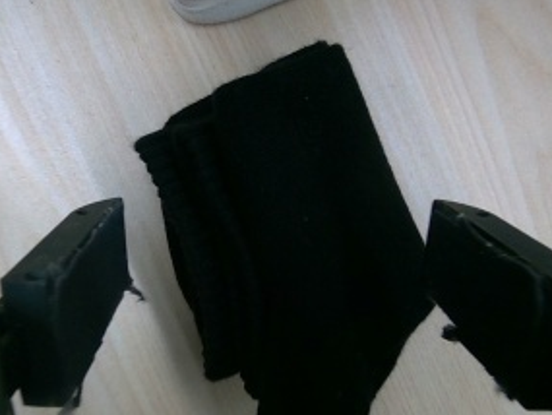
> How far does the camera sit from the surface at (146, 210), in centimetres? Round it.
14 cm
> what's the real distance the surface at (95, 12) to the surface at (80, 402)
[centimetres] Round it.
13 cm
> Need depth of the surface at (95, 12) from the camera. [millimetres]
135 mm
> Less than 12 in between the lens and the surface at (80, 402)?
yes
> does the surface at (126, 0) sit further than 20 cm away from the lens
no
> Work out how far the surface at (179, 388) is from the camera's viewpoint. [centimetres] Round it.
14 cm
